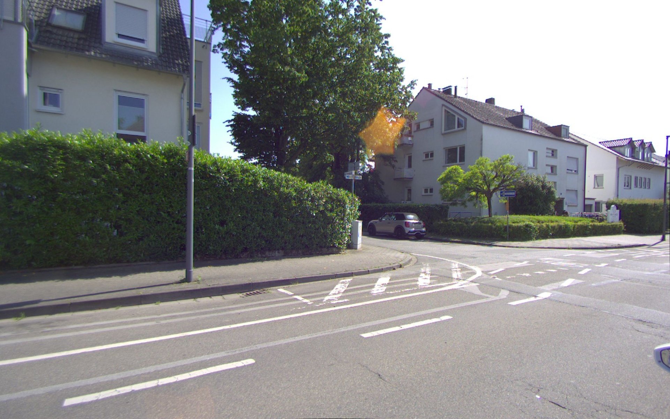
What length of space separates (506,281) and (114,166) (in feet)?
30.9

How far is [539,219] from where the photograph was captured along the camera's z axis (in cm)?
1864

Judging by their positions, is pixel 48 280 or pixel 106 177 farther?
pixel 106 177

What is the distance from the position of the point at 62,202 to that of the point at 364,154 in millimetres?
30554

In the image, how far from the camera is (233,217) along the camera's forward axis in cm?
935

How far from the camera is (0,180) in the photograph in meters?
6.71

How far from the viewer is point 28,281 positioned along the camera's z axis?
651 centimetres

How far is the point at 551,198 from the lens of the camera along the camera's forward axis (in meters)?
25.3

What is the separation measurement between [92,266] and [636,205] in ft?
104

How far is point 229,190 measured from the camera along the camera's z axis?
9072 mm

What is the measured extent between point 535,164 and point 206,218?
28.6m

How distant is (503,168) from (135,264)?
20.3 meters

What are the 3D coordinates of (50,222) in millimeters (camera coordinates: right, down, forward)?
(-6034, 210, 7231)

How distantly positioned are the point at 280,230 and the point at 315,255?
1306 mm

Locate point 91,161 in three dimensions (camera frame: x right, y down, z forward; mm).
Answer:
(-5751, -1126, 8030)

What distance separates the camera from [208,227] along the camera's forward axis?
898 centimetres

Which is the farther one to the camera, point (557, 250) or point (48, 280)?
point (557, 250)

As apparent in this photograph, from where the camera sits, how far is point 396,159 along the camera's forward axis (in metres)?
32.6

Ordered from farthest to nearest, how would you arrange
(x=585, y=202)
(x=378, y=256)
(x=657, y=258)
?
(x=585, y=202)
(x=657, y=258)
(x=378, y=256)

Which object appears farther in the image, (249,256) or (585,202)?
(585,202)

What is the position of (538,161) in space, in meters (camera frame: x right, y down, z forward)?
(17.01, -4.09, 29.13)

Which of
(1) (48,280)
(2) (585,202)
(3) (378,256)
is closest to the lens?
(1) (48,280)

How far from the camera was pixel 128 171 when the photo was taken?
25.9 feet
